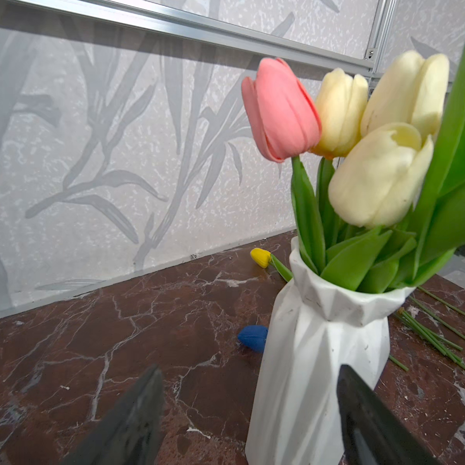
Horizontally speaking, is the cream tulip located at (x=378, y=178) between the pink tulip located at (x=280, y=107) and the right edge of the image?
a) yes
b) no
a
In a Cartesian frame with y pointing up over the image, would subtracting the y of the pink tulip located at (x=280, y=107) from the y of the cream tulip located at (x=378, y=178) give a positive or negative number?
a) negative
b) positive
a
If the white ribbed vase were knocked straight sideways toward the farther of the photo's left and right edges, which edge would it head for, right or left?
a) left
b) right
a
If the arm slides the cream tulip located at (x=378, y=178) to the right in the image, does that move it away from or toward the pink tulip located at (x=280, y=107)?
a) toward
b) away from
b
